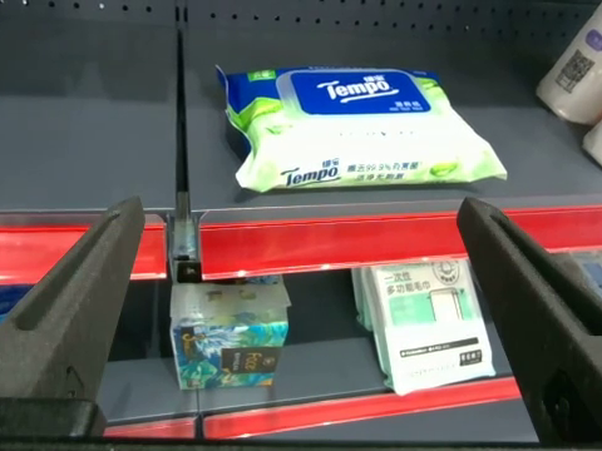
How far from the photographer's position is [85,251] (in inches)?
3.82

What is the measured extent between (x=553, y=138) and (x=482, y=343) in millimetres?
419

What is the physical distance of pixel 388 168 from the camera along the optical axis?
0.979ft

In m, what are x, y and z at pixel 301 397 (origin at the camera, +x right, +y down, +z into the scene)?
(0.001, 0.258, 0.623)

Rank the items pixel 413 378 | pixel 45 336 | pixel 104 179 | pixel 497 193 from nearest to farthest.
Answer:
pixel 45 336
pixel 104 179
pixel 497 193
pixel 413 378

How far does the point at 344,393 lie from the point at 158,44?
54.1cm

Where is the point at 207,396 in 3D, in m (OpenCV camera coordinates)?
(-0.134, 0.248, 0.591)

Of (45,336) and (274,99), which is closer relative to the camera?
(45,336)

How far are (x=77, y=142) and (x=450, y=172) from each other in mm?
279

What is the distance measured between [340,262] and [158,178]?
0.143m

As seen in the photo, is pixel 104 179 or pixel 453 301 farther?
pixel 453 301

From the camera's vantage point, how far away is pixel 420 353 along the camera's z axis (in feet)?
2.172

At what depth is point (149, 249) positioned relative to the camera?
0.853ft

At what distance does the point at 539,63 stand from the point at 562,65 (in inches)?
4.28

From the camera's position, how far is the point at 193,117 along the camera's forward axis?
1.133ft

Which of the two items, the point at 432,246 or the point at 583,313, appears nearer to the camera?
the point at 583,313

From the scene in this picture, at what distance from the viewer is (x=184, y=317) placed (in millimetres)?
440

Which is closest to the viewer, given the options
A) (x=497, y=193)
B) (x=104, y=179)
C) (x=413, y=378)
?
(x=104, y=179)

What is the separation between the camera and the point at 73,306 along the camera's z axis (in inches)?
3.22

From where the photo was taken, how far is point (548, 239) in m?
0.350

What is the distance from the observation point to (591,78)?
40.4cm

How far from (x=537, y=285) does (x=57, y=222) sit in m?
0.258

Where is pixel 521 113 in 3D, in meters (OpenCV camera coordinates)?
(0.221, -0.113, 0.433)
